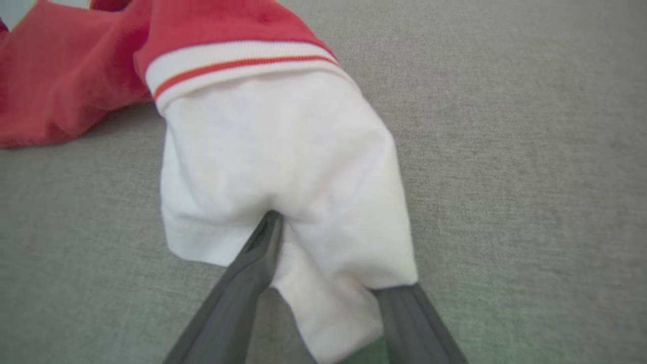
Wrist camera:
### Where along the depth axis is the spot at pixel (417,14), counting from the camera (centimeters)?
19.0 centimeters.

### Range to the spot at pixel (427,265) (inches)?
3.4 inches.

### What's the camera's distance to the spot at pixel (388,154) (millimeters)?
78 millimeters.

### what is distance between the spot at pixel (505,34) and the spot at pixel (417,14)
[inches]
2.6 inches.

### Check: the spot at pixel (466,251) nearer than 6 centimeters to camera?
No.

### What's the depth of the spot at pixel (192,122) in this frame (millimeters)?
87 millimeters.

